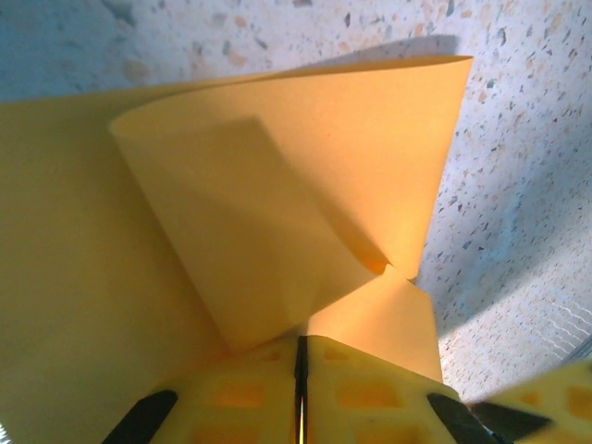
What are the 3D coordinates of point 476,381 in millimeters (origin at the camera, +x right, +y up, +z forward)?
(110, -97, 216)

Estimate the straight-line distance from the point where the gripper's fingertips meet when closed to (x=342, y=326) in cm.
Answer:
1.4

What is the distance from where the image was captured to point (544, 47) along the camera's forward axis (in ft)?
0.31

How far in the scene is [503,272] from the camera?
0.16 meters

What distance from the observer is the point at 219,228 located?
0.06m

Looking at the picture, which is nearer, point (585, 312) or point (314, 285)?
point (314, 285)

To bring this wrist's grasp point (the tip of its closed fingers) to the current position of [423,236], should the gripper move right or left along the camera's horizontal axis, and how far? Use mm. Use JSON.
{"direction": "right", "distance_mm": 34}

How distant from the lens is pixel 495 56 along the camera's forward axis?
85mm

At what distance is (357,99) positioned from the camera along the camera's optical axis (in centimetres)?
6.5

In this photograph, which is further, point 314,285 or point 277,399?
point 314,285

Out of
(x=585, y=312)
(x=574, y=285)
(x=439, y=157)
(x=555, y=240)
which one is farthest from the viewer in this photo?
(x=585, y=312)

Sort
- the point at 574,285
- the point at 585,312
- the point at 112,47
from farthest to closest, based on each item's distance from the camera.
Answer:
the point at 585,312, the point at 574,285, the point at 112,47

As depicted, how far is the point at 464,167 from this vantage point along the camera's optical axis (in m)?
0.10

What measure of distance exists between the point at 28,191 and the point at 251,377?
1.90 inches

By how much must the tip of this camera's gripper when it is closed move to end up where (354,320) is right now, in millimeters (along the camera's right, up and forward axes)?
(15, 7, 7)

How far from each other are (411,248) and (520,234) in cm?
7.5

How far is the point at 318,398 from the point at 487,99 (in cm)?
8.2

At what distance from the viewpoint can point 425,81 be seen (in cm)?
7.2

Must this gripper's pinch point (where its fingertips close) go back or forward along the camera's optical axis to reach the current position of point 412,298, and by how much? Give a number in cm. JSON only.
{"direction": "forward", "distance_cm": 2.0}

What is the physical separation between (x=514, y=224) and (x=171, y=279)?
0.425 ft

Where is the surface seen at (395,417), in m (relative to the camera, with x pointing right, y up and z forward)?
(0.016, -0.031, 0.056)

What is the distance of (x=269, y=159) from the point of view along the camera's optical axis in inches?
2.44

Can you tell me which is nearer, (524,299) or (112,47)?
(112,47)

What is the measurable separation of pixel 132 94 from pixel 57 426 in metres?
0.06

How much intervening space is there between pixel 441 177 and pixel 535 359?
279 millimetres

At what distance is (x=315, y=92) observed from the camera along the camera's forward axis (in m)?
0.06

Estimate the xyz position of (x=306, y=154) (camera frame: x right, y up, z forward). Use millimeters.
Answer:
(2, 12, 65)
